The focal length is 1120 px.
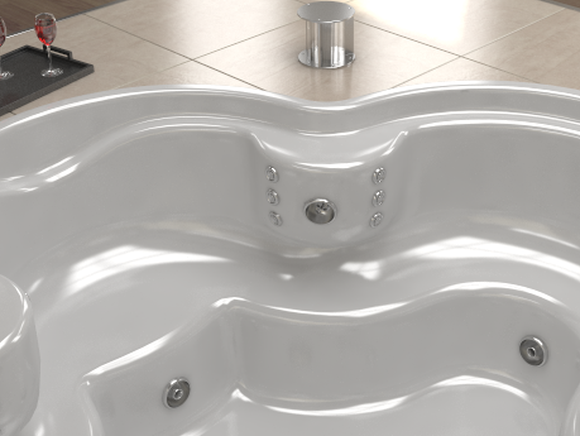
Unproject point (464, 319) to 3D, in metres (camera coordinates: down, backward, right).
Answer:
(0.25, -2.74, 0.43)

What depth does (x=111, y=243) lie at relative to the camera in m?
2.81

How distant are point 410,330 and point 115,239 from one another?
0.76m

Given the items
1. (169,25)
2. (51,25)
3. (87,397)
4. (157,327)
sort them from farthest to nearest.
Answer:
(169,25)
(51,25)
(157,327)
(87,397)

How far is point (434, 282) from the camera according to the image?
273cm

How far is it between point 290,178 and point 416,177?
1.19 feet

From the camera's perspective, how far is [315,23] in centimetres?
284

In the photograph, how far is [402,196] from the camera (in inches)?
108

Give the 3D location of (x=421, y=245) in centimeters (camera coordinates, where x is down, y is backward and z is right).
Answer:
(7, -280, 33)

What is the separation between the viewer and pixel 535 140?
8.83ft

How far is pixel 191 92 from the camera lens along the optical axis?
273 centimetres

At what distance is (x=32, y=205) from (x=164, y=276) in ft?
1.21

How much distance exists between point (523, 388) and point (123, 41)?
1.40 metres

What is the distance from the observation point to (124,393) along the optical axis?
8.28 feet

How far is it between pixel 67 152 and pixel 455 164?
947 mm

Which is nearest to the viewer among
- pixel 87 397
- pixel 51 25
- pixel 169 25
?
pixel 87 397

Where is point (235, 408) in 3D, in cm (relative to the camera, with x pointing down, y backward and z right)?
(46, -273, -13)

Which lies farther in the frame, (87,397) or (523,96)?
(523,96)

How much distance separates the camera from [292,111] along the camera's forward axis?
8.70ft

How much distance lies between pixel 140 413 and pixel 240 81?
847 mm

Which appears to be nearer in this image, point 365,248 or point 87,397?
point 87,397

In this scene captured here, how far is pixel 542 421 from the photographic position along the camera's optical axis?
265cm
